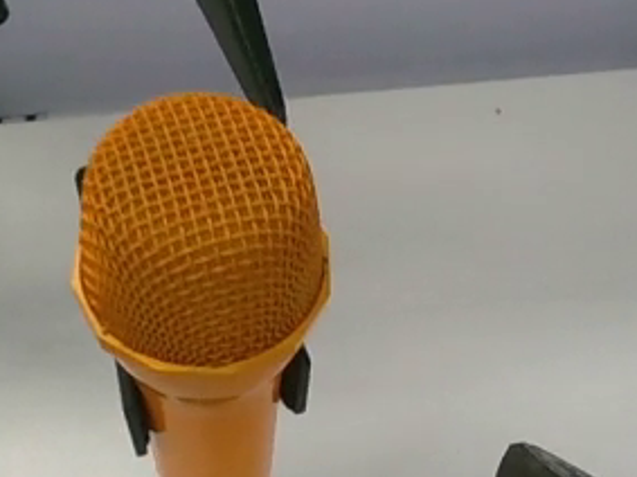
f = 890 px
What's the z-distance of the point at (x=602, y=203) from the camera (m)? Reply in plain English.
The point at (x=602, y=203) sits 0.700 m from the camera.

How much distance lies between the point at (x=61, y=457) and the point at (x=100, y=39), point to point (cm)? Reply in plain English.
The direct distance between the point at (x=61, y=457) and the point at (x=100, y=39) works out to 41.6 cm.

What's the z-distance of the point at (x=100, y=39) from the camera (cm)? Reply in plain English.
The camera sees the point at (x=100, y=39) at a depth of 79.5 cm.

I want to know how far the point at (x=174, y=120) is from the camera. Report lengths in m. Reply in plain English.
Relative to the camera, the point at (x=174, y=120) sits at a depth of 0.156 m.

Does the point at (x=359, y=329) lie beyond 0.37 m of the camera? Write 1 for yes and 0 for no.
1

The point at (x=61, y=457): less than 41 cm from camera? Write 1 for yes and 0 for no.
0

